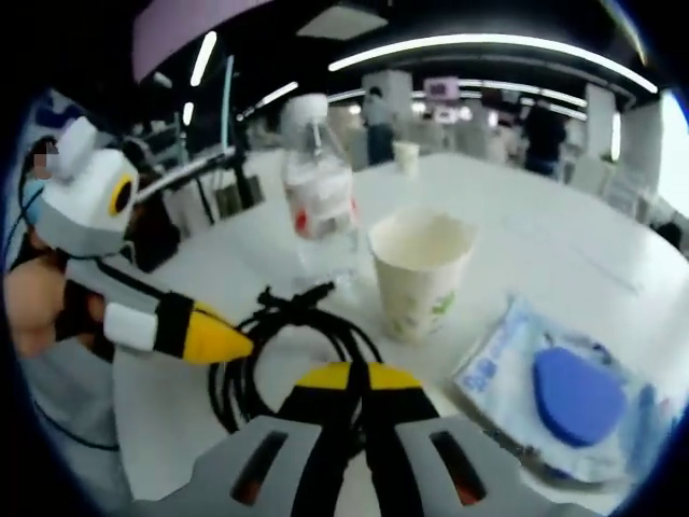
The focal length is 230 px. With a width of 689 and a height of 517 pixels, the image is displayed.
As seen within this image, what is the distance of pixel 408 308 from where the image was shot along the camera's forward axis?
14.0cm

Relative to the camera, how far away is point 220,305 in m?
0.223

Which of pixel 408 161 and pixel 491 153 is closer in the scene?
pixel 408 161

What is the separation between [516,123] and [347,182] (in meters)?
3.159

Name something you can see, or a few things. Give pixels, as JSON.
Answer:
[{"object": "blue packet", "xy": [565, 393]}]

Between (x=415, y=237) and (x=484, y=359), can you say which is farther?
(x=415, y=237)

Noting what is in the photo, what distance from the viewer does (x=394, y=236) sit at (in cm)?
16.5

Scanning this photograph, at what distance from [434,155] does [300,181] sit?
2.842ft

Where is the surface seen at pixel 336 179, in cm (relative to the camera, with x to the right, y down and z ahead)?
(-1.4, -6.4, 16.6)

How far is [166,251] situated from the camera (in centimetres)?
34.2

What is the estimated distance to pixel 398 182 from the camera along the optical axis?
0.528 m

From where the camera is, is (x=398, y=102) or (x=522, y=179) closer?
(x=522, y=179)

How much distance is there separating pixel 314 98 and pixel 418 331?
0.188 metres

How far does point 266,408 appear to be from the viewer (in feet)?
0.403

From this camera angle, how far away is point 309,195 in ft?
0.538

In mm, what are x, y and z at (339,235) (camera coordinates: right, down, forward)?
(-13, -23, 191)

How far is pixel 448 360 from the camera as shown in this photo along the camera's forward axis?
0.495 ft

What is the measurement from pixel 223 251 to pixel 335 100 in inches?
214.61
